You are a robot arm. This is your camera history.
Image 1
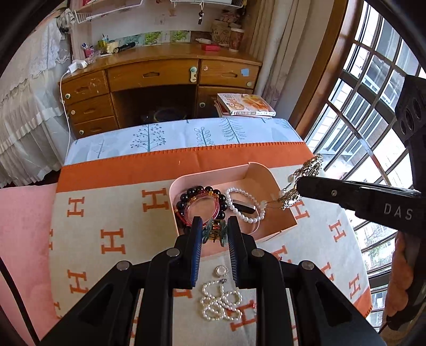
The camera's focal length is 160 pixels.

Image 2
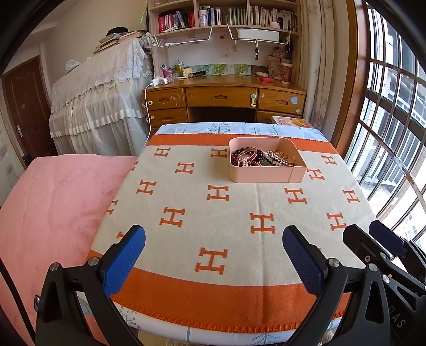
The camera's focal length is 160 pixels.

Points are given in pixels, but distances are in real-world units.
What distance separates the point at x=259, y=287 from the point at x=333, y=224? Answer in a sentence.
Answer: I get 8.1 inches.
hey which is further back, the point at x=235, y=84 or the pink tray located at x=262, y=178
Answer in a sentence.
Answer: The point at x=235, y=84 is more distant.
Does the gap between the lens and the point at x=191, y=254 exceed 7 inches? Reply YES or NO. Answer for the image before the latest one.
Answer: NO
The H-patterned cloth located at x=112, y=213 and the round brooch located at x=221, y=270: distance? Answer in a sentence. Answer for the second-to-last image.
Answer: I get 8.3 inches.
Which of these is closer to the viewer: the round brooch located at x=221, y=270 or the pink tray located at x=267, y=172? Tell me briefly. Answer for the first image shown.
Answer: The round brooch, it seems.
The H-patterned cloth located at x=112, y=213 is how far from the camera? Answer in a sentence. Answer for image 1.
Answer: It's roughly 9.8 inches from the lens.
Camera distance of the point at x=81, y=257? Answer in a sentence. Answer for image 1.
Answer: The depth is 7.5 inches.
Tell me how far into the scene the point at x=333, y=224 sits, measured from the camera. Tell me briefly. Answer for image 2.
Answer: Roughly 10.5 inches from the viewpoint.
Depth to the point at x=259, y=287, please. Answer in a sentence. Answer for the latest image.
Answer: It's about 8.1 inches away.
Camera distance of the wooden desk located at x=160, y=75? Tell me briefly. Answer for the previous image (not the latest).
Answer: Maybe 27.2 inches.
